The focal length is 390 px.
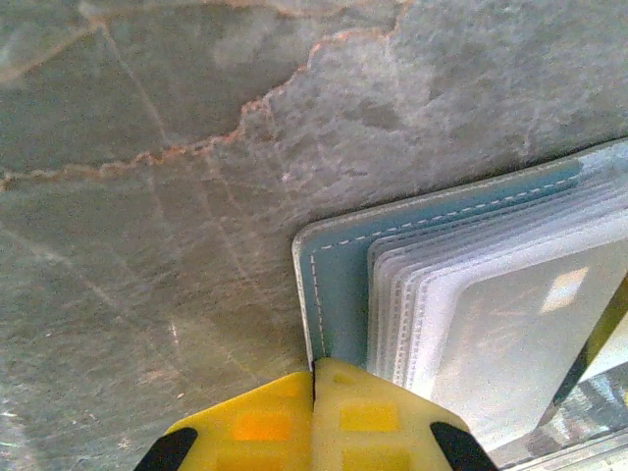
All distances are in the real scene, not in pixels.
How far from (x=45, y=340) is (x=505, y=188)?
87 mm

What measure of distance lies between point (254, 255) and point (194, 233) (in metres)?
0.012

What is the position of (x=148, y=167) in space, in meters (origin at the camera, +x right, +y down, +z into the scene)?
(-0.022, -0.010, 0.053)

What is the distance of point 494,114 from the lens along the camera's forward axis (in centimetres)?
6.6

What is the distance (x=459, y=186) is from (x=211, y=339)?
57 mm

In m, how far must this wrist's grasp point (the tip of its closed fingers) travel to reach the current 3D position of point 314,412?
0.027

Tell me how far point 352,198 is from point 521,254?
0.032m

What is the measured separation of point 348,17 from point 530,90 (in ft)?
0.120

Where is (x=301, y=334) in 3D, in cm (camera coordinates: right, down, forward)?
(-0.2, 2.2, 8.5)

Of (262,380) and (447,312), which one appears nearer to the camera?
(447,312)

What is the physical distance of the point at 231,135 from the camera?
0.177ft

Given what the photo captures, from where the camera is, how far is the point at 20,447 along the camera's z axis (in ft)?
0.258

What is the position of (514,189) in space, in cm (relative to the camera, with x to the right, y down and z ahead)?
(4.0, -0.9, 7.4)

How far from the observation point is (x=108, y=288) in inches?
2.46

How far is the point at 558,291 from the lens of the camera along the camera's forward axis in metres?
0.082

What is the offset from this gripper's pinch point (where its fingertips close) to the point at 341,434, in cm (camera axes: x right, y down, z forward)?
(0.4, -0.3, -3.2)

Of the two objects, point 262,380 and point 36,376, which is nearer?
point 36,376

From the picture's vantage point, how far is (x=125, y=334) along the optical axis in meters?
0.069

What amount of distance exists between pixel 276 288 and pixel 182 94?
0.130ft

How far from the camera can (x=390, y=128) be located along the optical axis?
6.1 cm

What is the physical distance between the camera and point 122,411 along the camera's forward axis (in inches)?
3.23

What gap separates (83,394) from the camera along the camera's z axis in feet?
0.247

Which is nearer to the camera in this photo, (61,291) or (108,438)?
(61,291)

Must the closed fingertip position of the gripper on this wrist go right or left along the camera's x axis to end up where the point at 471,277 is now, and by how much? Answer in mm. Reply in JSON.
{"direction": "right", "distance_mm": 27}
